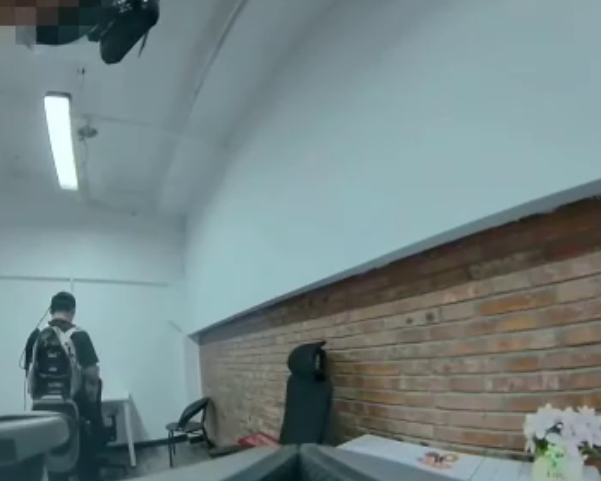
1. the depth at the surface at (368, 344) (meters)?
About 1.00 m.
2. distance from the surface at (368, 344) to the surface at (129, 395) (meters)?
About 3.11 m.
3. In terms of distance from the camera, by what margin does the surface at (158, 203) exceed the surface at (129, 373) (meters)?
About 0.89 m.
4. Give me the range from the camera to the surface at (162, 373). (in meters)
About 2.73 m.
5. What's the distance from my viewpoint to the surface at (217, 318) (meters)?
About 2.12 m.
